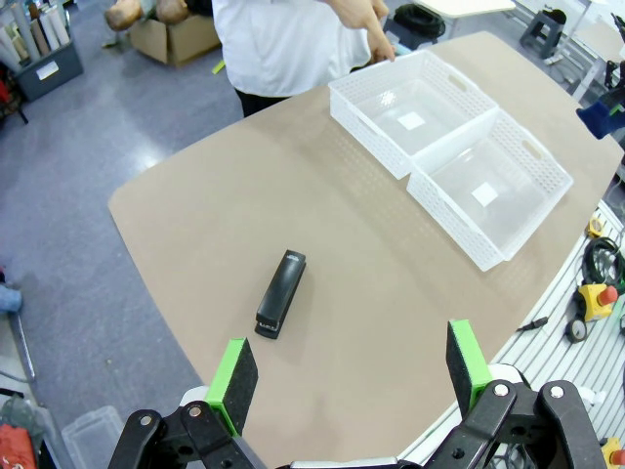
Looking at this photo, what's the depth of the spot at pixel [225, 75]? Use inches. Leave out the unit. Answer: 81.1
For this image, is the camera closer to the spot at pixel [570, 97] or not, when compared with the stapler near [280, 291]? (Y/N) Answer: N.
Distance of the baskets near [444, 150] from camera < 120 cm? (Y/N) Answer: Y.
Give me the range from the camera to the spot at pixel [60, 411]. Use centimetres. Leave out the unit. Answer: 110.0
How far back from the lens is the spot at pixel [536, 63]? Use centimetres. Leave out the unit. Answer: 249.6
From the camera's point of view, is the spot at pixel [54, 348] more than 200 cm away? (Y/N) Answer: N.
